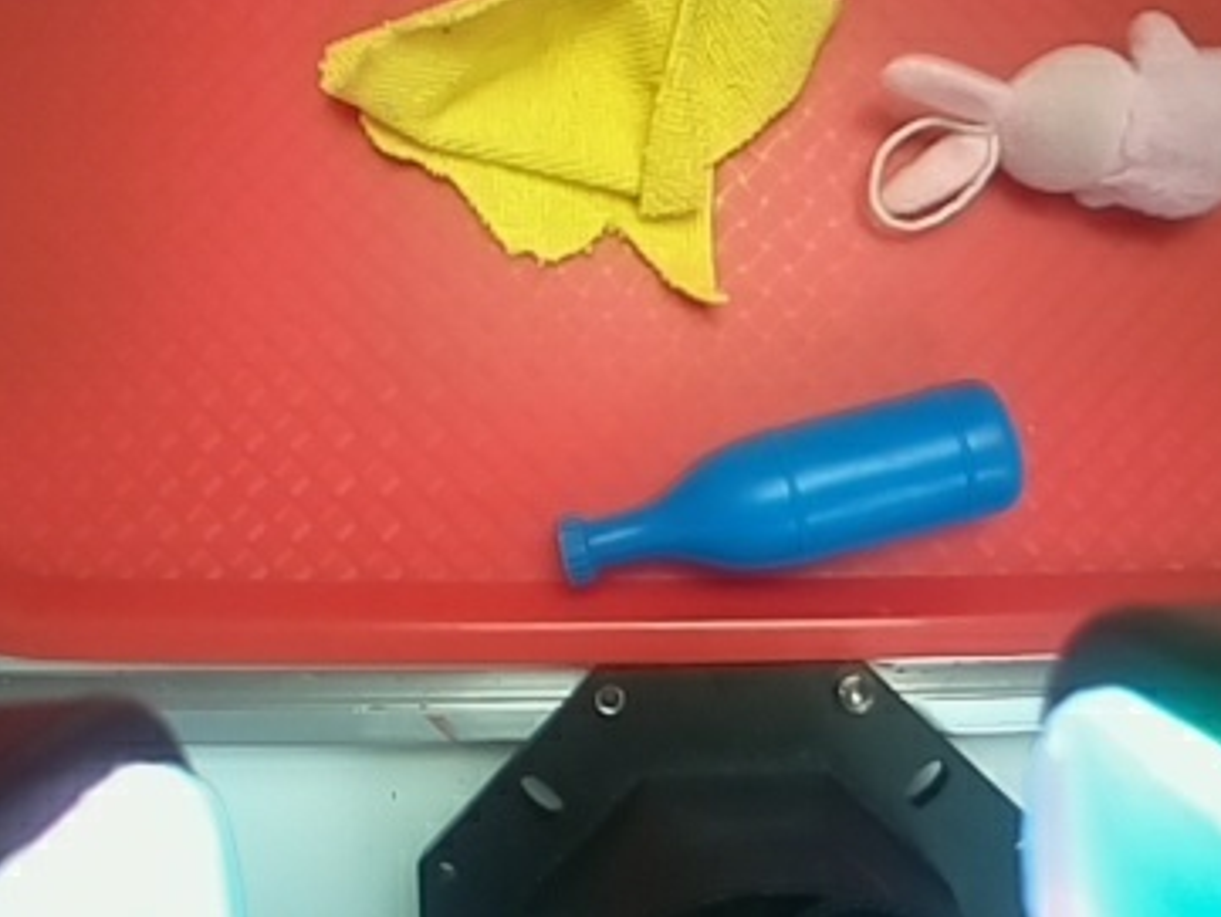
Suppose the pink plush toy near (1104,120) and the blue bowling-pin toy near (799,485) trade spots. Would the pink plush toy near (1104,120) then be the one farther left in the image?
yes
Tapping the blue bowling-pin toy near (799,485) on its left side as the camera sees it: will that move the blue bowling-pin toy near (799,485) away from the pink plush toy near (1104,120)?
no
